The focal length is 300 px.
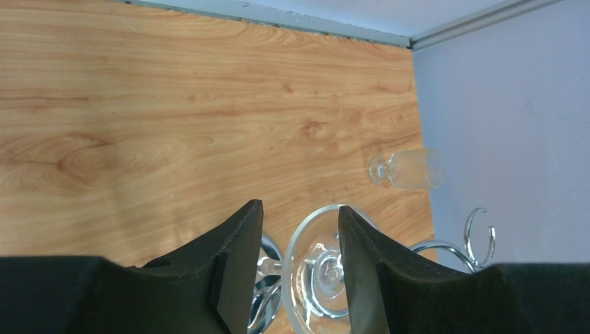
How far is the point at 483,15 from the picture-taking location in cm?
61.7

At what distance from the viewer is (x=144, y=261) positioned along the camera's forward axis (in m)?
0.30

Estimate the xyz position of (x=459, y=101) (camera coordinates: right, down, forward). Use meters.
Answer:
(0.375, -0.162, 0.703)

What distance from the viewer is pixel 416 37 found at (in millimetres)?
716

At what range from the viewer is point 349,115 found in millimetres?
535

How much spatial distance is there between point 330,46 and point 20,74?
0.40 m

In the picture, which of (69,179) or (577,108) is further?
(577,108)

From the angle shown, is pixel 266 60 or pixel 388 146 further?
pixel 388 146

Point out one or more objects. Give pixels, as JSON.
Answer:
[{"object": "wine glass", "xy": [319, 268]}]

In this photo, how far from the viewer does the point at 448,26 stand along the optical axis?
0.66 meters

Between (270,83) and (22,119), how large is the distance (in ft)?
0.88

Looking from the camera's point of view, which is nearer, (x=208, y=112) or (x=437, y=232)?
(x=208, y=112)

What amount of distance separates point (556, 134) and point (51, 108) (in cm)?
79.2

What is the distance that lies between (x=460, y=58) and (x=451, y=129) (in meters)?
0.17

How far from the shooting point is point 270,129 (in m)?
0.42

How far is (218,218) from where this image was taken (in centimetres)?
36.1

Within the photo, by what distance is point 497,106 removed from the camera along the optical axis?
64.8 centimetres

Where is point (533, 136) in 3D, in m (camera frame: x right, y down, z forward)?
(0.481, -0.069, 0.611)
